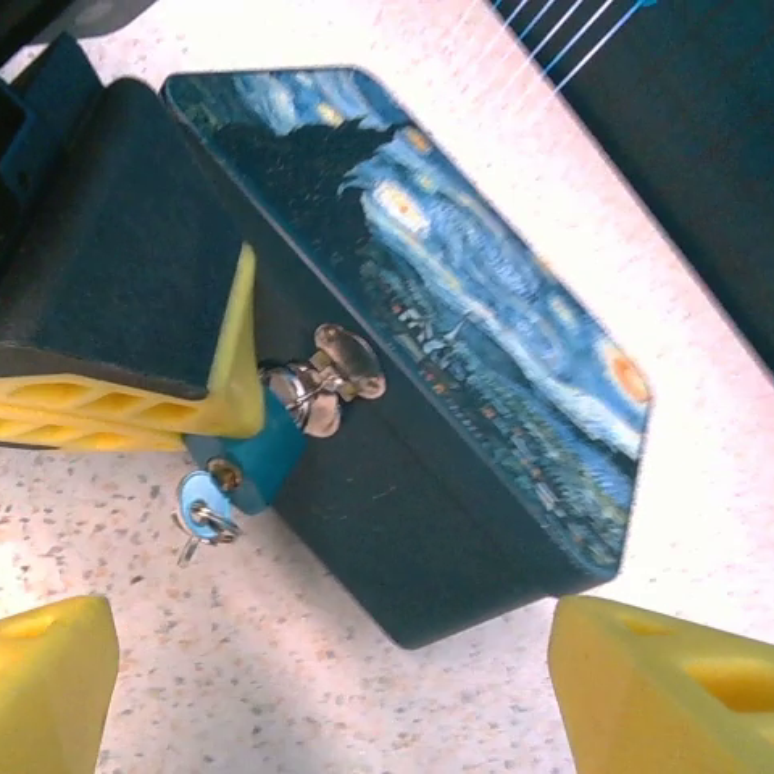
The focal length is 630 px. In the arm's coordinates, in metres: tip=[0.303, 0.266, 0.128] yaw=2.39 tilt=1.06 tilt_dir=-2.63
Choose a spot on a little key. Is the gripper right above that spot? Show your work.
Little key: pixel (199, 515)
Going straight down, the gripper lands at: (141, 691)
Gap right in the picture: about -0.011 m, ignoring height (the point only appears right of the landing spot because of the viewpoint)
Gap up in the picture: about 0.027 m
Picture right, in the arm's axes = (cos(yaw), sin(yaw)) = (cos(2.39), sin(2.39)) = (-0.731, 0.683)
Picture up, in the arm's axes = (-sin(yaw), cos(yaw)) = (-0.683, -0.731)
Move = gap right * picture right + gap up * picture up = -0.011 * (-0.731, 0.683) + 0.027 * (-0.683, -0.731) = (-0.010, -0.027) m
Goal = tip + move = (0.303, 0.266) + (-0.010, -0.027) = (0.293, 0.239) m
Length of the move = sqrt((-0.010)^2 + (-0.027)^2) = 0.029 m
Lined up (within 0.02 m)? 0.029 >= 0.02, so no
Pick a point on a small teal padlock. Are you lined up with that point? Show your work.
Small teal padlock: pixel (268, 457)
Going straight down, the gripper lands at: (141, 691)
Gap right in the picture: about 0.003 m
Gap up in the picture: about 0.042 m
Picture right, in the arm's axes = (cos(yaw), sin(yaw)) = (cos(2.39), sin(2.39)) = (-0.731, 0.683)
Picture up, in the arm's axes = (-sin(yaw), cos(yaw)) = (-0.683, -0.731)
Move = gap right * picture right + gap up * picture up = 0.003 * (-0.731, 0.683) + 0.042 * (-0.683, -0.731) = (-0.031, -0.029) m
Goal = tip + move = (0.303, 0.266) + (-0.031, -0.029) = (0.272, 0.237) m
Length of the move = sqrt((-0.031)^2 + (-0.029)^2) = 0.042 m
Lined up (within 0.02 m)? 0.042 >= 0.02, so no
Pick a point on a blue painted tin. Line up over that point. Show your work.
Blue painted tin: pixel (450, 355)
Going straight down, the gripper lands at: (141, 691)
Gap right in the picture: about 0.051 m
Gap up in the picture: about 0.078 m
Picture right, in the arm's axes = (cos(yaw), sin(yaw)) = (cos(2.39), sin(2.39)) = (-0.731, 0.683)
Picture up, in the arm's axes = (-sin(yaw), cos(yaw)) = (-0.683, -0.731)
Move = gap right * picture right + gap up * picture up = 0.051 * (-0.731, 0.683) + 0.078 * (-0.683, -0.731) = (-0.091, -0.022) m
Goal = tip + move = (0.303, 0.266) + (-0.091, -0.022) = (0.212, 0.244) m
Length of the move = sqrt((-0.091)^2 + (-0.022)^2) = 0.094 m
Lined up to begin with (within 0.02 m)? 0.094 >= 0.02, so no
